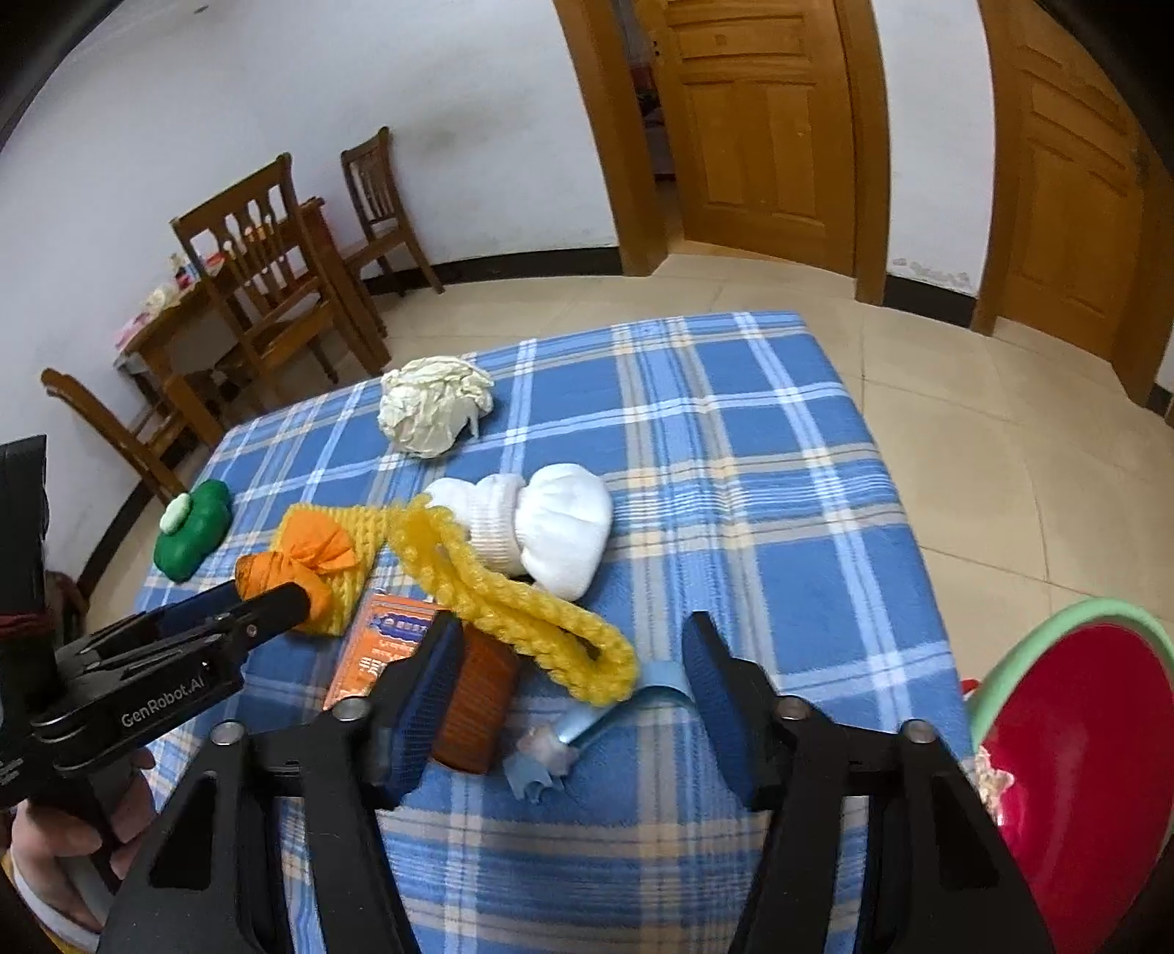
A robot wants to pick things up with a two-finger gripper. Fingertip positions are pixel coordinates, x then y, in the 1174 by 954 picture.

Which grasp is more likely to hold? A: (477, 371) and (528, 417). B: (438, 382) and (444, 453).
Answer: B

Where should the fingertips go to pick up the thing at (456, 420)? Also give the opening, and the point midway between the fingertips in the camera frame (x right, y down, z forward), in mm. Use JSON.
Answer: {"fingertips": [[384, 459], [492, 370]], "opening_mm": 86, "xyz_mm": [-80, -52, 253]}

